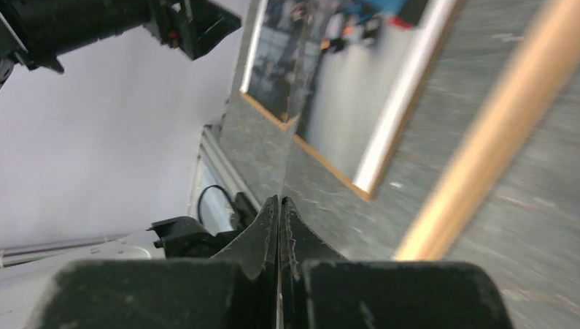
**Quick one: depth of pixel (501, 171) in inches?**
8.2 inches

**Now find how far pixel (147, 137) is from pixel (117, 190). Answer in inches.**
5.1 inches

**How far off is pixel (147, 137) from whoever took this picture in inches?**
24.2 inches

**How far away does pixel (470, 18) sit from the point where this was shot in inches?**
8.7 inches

